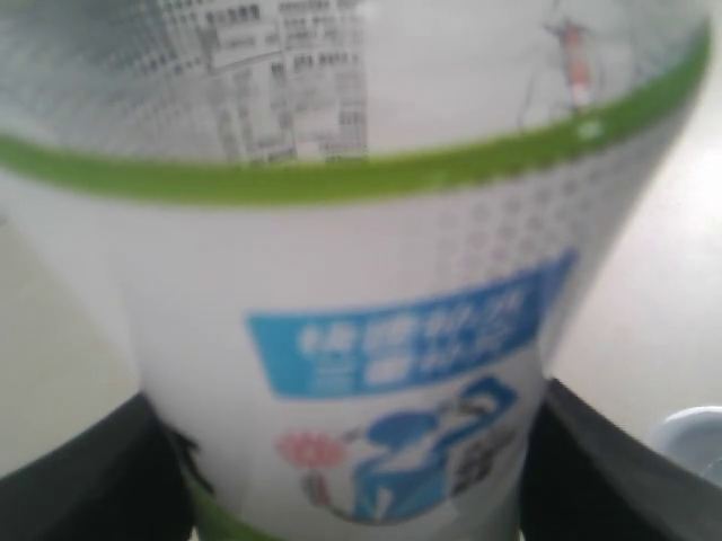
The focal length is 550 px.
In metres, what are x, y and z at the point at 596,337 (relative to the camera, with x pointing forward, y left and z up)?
(0.199, -0.084, -0.033)

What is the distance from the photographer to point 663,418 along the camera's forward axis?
173 millimetres

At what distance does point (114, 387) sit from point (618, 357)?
174 mm

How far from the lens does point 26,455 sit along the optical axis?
0.175 meters

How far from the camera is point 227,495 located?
0.067 metres

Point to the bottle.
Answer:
(384,283)

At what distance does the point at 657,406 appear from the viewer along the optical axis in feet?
0.577

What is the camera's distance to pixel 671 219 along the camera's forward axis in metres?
0.248

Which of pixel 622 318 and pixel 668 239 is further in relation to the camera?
pixel 668 239

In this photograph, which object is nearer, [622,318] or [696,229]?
[622,318]

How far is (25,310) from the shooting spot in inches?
8.90

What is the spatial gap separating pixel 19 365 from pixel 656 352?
0.741ft

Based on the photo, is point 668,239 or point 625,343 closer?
point 625,343

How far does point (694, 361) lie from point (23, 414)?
22.6cm

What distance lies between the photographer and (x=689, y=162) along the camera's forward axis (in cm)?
28.2

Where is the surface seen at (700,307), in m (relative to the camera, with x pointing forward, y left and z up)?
(0.208, -0.126, -0.023)

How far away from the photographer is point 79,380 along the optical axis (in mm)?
197
